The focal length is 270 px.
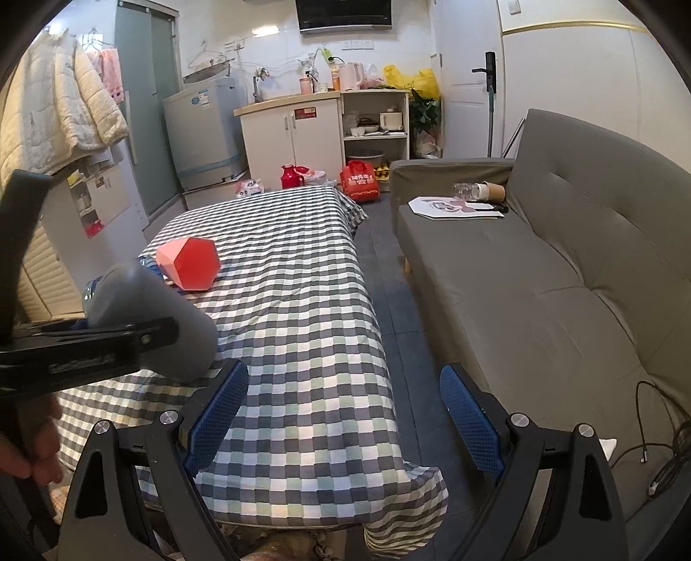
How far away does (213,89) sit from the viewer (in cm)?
125.0

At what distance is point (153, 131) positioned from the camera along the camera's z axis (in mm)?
1276

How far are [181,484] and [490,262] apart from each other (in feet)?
2.450

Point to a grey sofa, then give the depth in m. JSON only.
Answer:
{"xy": [562, 268], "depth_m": 0.598}

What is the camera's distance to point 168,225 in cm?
50.0

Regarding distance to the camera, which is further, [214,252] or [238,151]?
[238,151]

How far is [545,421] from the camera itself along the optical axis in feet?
1.001

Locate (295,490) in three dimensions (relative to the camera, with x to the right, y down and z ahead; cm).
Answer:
(-3.1, 12.5, 13.0)

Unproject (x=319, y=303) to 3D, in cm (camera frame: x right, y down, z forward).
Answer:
(-2.5, 1.3, 25.9)

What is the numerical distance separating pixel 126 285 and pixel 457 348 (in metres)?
0.532

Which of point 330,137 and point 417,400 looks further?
point 330,137

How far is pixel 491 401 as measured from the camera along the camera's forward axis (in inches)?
3.02

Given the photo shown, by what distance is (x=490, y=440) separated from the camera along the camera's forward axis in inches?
2.49

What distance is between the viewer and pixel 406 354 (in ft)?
2.671

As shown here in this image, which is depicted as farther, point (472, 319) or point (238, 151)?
point (238, 151)

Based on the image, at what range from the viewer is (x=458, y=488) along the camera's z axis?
1.533 feet

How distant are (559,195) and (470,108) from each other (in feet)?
3.434

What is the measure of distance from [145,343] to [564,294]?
786 millimetres

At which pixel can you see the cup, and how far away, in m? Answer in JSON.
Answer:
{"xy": [147, 315], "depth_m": 0.132}
